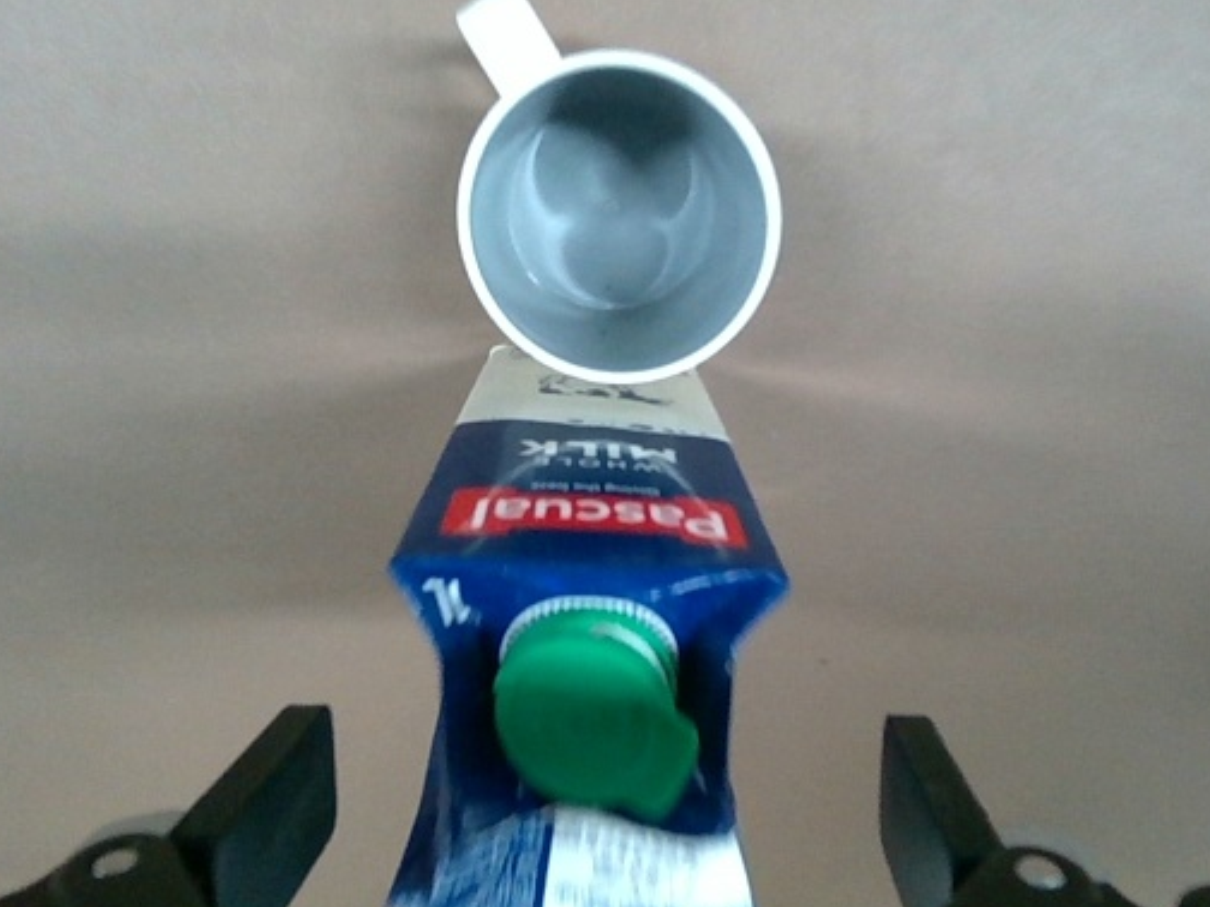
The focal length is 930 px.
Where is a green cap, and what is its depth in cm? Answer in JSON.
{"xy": [589, 709], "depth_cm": 15.5}
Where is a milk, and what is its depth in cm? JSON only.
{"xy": [589, 524], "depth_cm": 17.7}
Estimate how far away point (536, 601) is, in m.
0.162
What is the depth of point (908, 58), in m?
0.324
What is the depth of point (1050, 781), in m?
0.406
